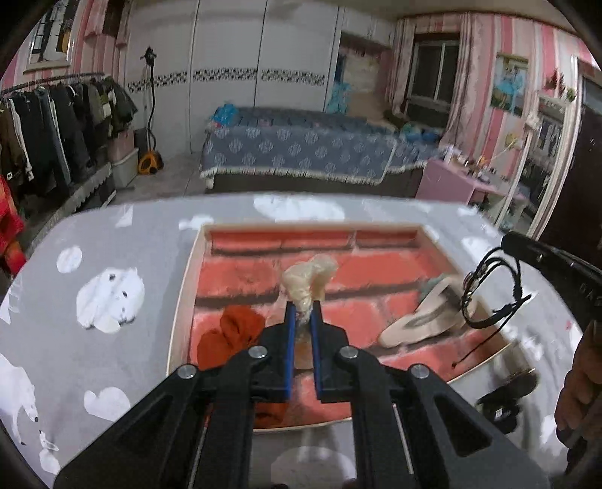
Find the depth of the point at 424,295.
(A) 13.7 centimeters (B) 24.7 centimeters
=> B
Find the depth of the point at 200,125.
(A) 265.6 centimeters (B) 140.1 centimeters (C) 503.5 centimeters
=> A
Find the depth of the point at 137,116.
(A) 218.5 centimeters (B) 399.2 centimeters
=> A
